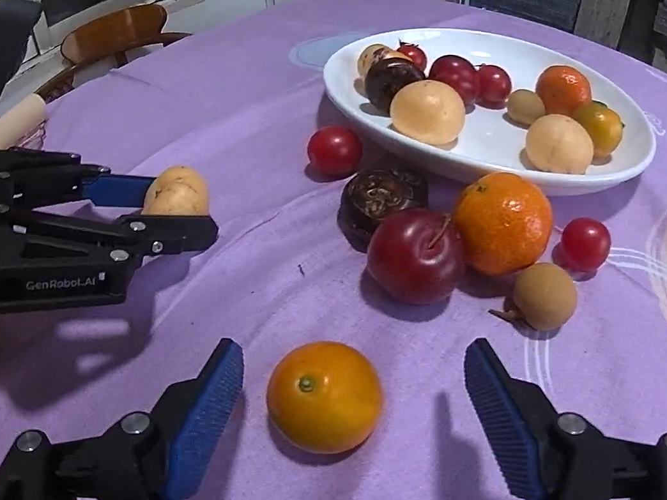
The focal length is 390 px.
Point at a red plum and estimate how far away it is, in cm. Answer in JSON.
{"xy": [414, 256], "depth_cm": 14.8}
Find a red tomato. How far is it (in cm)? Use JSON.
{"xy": [335, 151], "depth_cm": 21.8}
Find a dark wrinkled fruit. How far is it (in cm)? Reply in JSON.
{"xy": [383, 198], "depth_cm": 18.9}
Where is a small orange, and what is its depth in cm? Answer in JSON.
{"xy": [325, 396], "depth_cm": 10.8}
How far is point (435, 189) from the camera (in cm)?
22.4
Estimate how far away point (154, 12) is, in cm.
84.2
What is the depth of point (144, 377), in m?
0.145
